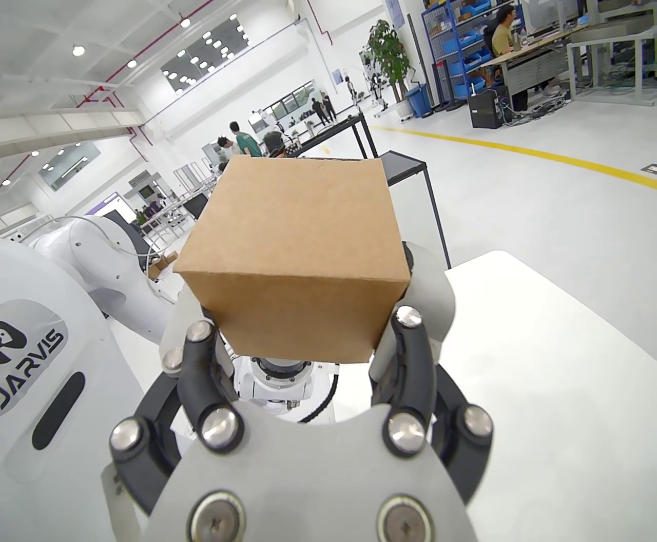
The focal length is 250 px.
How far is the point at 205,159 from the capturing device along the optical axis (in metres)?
5.973

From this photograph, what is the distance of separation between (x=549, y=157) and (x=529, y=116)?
53.15 inches

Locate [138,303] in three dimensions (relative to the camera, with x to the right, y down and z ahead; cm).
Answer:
(-31.6, 6.8, 41.9)

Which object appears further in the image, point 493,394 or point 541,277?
point 541,277

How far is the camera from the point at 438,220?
104.1 centimetres

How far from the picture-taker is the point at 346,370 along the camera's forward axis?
64.3 centimetres

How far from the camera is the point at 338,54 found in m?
5.597

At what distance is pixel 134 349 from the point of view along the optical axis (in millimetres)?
2875

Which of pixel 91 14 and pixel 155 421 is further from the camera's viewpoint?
pixel 91 14

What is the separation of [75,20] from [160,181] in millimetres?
3239

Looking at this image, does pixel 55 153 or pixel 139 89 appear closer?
pixel 55 153

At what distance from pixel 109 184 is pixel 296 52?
207.38 inches

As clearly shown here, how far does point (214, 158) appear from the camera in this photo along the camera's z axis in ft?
19.462

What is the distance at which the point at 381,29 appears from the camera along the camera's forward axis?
425.6 cm

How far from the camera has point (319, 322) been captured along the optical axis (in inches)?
3.90

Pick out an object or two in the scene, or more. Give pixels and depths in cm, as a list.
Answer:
- carton [298, 268]: 8.1 cm
- tabletop [514, 333]: 52.2 cm

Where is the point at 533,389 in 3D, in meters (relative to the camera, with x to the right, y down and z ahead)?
(0.395, 0.234, 0.428)

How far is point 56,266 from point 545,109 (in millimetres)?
4559
